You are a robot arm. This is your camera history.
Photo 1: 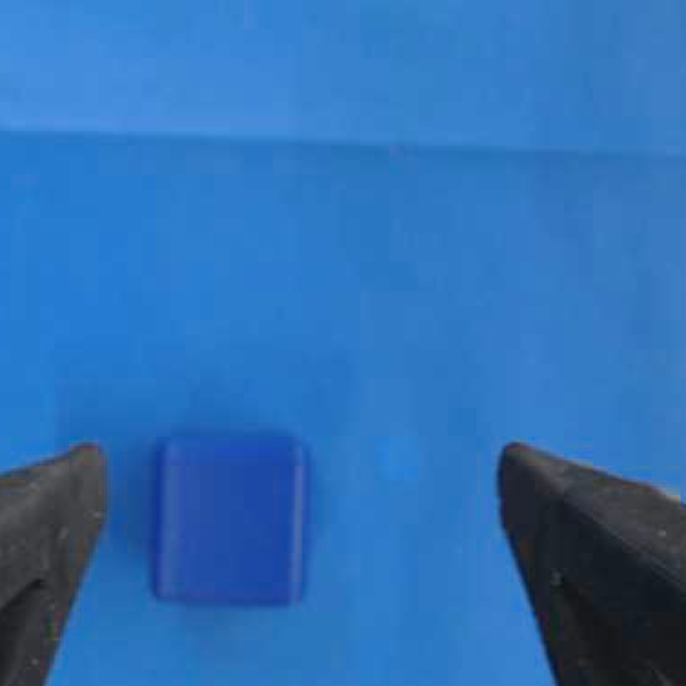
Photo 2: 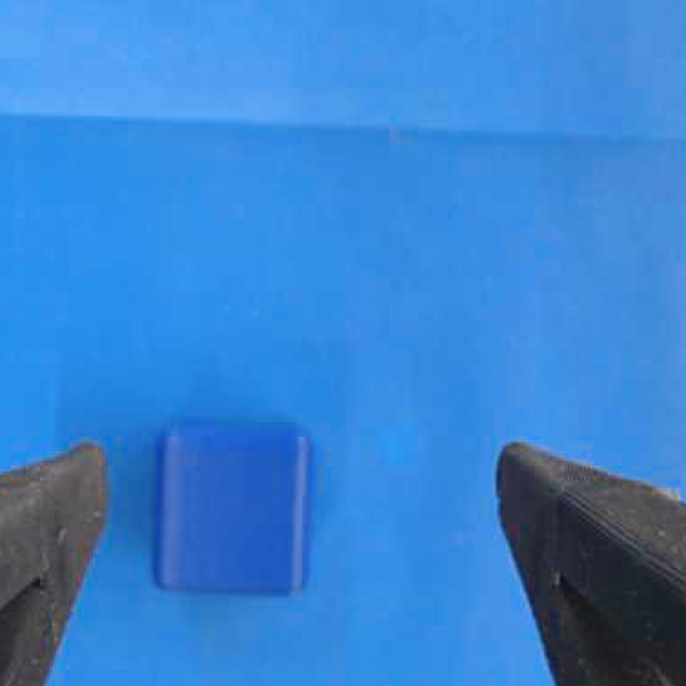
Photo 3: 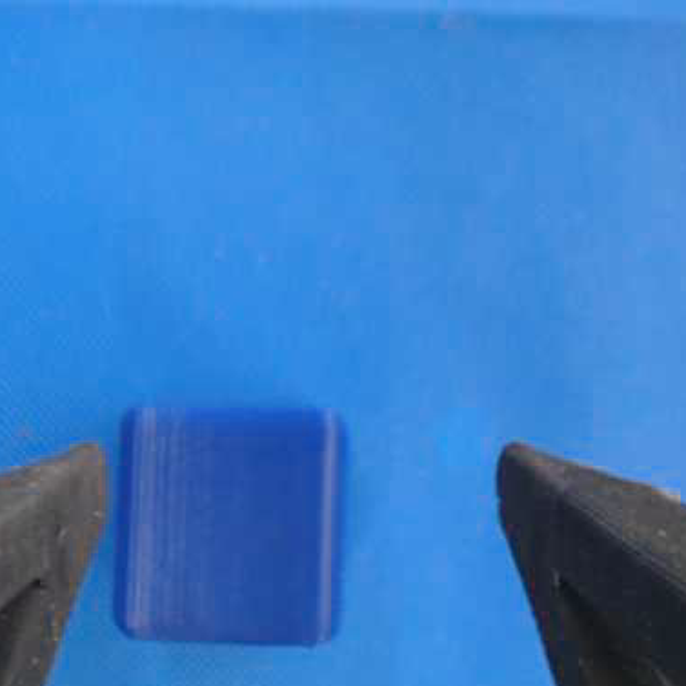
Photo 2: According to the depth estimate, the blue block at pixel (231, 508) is 28.9 centimeters from the camera.
